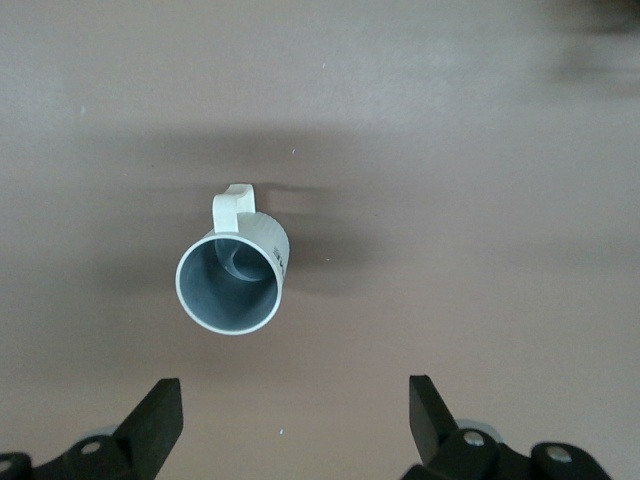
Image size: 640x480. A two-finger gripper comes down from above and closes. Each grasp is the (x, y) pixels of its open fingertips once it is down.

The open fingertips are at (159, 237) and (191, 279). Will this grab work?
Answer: No

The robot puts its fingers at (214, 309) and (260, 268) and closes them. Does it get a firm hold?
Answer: No

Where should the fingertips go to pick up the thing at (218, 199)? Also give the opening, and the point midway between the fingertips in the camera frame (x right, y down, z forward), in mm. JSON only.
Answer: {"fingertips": [[194, 231], [293, 279]], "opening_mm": 90, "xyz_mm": [-64, 12, 319]}

